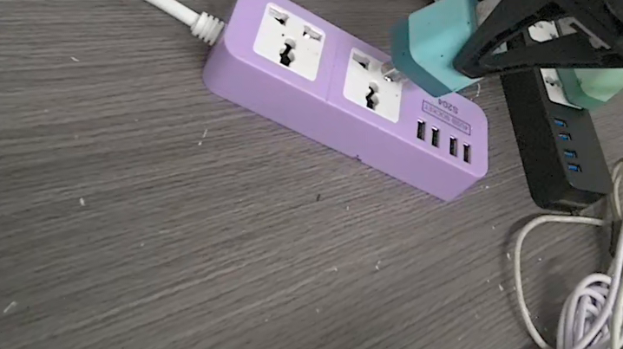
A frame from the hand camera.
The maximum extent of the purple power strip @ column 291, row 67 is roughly 15.7 cm.
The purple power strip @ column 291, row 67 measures 5.7 cm across.
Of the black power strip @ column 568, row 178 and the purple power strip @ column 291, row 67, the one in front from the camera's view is the purple power strip.
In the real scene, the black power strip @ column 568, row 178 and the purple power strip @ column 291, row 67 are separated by 19.4 cm, point to point.
